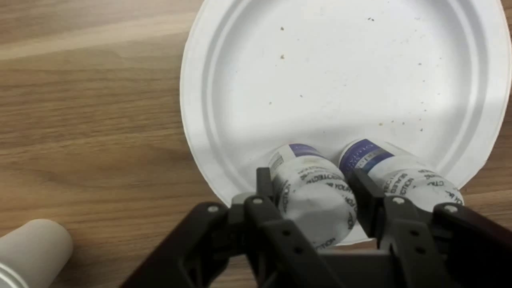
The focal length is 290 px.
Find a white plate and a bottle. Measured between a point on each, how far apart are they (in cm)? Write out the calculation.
White plate: pixel (321, 73), depth ≈ 21.0 cm
Bottle: pixel (401, 173), depth ≈ 15.7 cm
Difference in the image plane ≈ 7.3 cm
Depth difference = 21.0 − 15.7 = 5.3 cm
Total distance = √(difference in the image plane² + depth difference²) = √(7.3² + 5.3²) = 9.0 cm
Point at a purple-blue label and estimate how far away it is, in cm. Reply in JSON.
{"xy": [365, 150], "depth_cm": 19.5}
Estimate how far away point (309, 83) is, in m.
0.212
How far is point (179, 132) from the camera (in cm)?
22.3
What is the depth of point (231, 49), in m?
0.200
